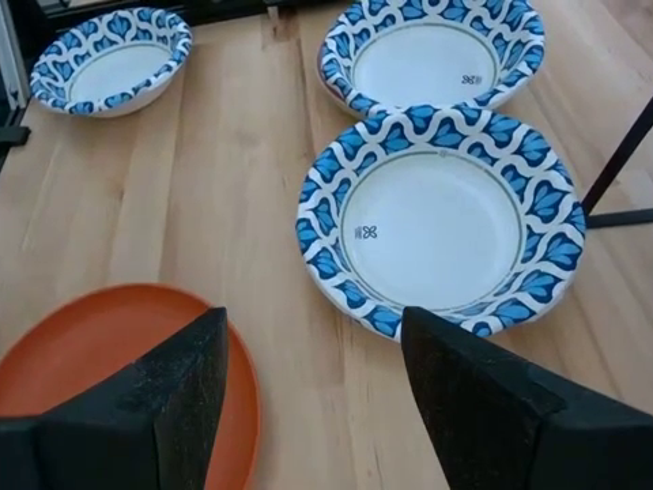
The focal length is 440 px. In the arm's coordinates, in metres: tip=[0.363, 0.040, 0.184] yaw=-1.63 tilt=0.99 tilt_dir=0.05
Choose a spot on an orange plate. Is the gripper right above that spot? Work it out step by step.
Orange plate: pixel (105, 328)
Going straight down, the gripper lands at: (349, 464)
Error right in the picture ≈ -0.170 m
Error up in the picture ≈ 0.093 m
Picture right, in the arm's axes = (cos(yaw), sin(yaw)) = (cos(-1.63), sin(-1.63)) = (-0.059, -0.998)
Picture up, in the arm's axes = (-sin(yaw), cos(yaw)) = (0.998, -0.059)
Move = error right × picture right + error up × picture up = -0.170 × (-0.059, -0.998) + 0.093 × (0.998, -0.059) = (0.103, 0.164) m
New position = tip + move = (0.363, 0.040) + (0.103, 0.164) = (0.466, 0.204) m
Length of the move = √(0.103² + 0.164²) = 0.194 m
Lined up (within 0.02 m)? 0.194 ≥ 0.02, so no
